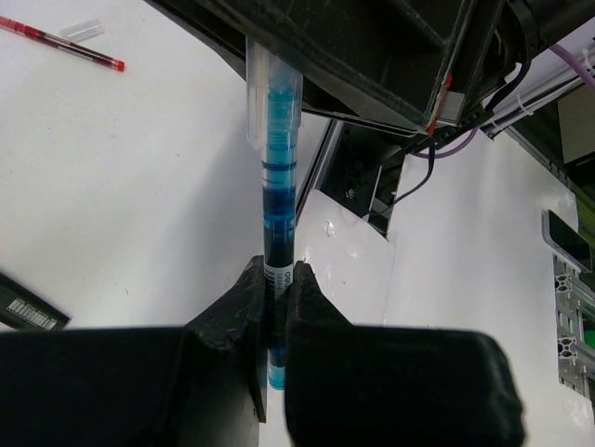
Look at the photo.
1. Where along the depth axis is the surface at <562, 318>, counting from the camera?
63.8 cm
2. How far does the camera sit from the surface at <442, 352>?
3.3 cm
3. Report the depth value at the surface at <588, 147>.
300.1 cm
4. the depth at the surface at <383, 177>?
51.7 cm
5. How far does the camera sit from the surface at <78, 288>?
29.4 cm
